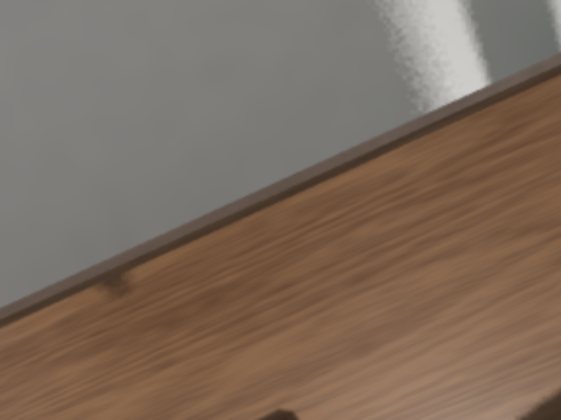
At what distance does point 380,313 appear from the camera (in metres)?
0.202

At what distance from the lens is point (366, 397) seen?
204mm

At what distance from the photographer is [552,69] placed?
0.201m

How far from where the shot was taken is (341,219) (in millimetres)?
198

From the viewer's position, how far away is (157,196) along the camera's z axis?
0.966 meters

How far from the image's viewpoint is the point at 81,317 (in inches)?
7.62

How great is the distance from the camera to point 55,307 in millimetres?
193

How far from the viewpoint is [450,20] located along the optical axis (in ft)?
3.213
